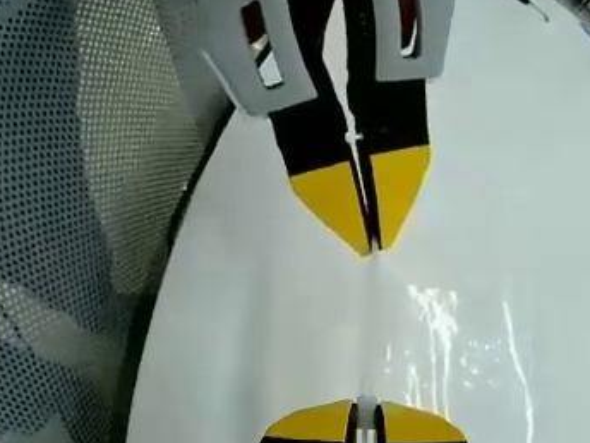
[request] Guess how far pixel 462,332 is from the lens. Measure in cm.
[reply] Around 22.1 cm
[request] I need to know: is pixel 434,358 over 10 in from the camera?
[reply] No
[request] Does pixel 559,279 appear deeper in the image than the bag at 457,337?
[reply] Yes
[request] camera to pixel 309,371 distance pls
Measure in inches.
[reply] Around 7.4 in
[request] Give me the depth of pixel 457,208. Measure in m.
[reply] Around 0.273 m
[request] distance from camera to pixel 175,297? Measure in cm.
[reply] Around 19.0 cm
